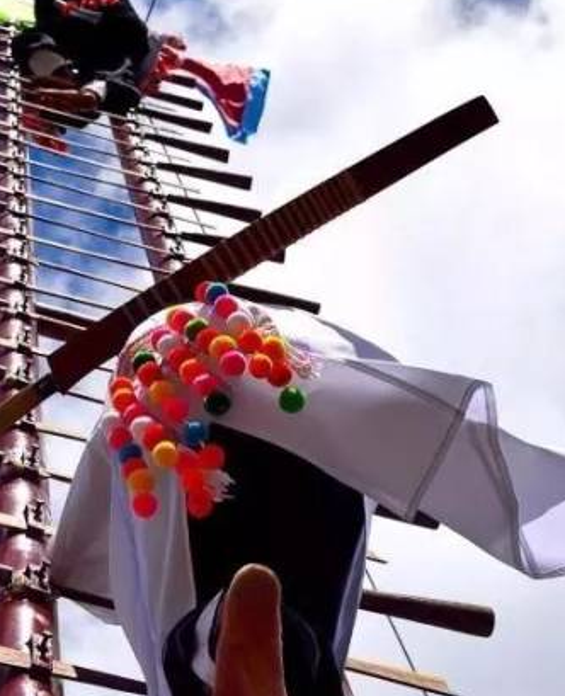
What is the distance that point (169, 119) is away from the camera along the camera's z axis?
29.3ft

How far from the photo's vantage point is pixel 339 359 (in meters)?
3.05

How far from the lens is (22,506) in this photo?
13.2 ft

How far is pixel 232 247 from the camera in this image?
11.5 feet

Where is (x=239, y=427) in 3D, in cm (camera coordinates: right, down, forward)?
(-9, 16, 299)

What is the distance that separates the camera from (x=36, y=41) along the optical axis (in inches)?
314

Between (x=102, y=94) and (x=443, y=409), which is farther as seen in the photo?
(x=102, y=94)

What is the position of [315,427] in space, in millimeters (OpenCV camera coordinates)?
(65, 158, 2951)

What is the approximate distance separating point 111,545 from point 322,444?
49 cm

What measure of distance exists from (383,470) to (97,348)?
85 cm

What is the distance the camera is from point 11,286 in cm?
562

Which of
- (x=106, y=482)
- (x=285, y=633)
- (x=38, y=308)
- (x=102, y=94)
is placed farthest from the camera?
(x=102, y=94)

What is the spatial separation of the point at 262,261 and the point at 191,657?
112 cm

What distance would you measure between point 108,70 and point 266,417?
551 cm

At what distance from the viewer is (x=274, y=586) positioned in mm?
2287

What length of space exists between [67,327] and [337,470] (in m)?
2.63

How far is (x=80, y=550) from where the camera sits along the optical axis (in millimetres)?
3353

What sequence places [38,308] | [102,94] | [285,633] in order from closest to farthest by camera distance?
[285,633] → [38,308] → [102,94]

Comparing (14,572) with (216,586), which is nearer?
(216,586)

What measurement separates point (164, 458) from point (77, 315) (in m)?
2.78

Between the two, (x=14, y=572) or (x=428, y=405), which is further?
(x=14, y=572)

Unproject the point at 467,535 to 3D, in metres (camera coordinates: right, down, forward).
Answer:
(0.37, 0.37, 3.00)

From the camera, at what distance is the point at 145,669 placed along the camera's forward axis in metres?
2.87
